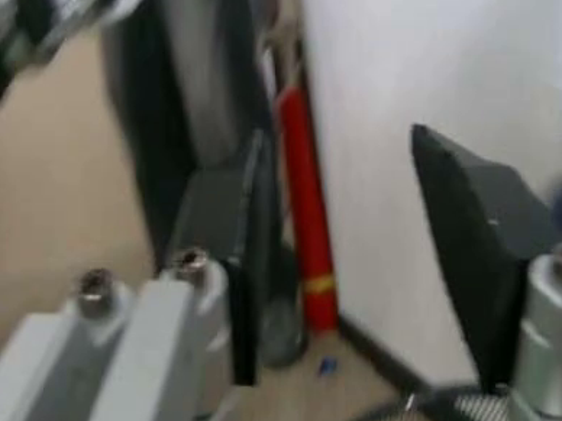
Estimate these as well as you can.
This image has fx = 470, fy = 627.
Quick one: depth of the spot at pixel 464,101?
A. 287mm
B. 564mm

B. 564mm

Quick one: depth of the spot at pixel 445,418?
A. 1964mm
B. 1200mm
C. 449mm
D. 734mm

D. 734mm

Quick one: depth of the spot at pixel 514,152?
A. 774mm
B. 510mm
C. 336mm

B. 510mm

Quick one: depth of the spot at pixel 296,294?
A. 1052mm
B. 1586mm
C. 2392mm

A. 1052mm

Quick one: depth of the spot at pixel 141,156?
A. 1505mm
B. 933mm

B. 933mm

Quick one: depth of the spot at pixel 119,49?
A. 3224mm
B. 881mm
C. 1686mm

B. 881mm

What's the depth to the spot at pixel 432,70?
A. 2807mm
B. 280mm
C. 604mm
D. 1302mm

C. 604mm

In the actual world, the spot at pixel 296,294 is how far from the spot at pixel 432,70?
A. 302mm
B. 552mm

B. 552mm

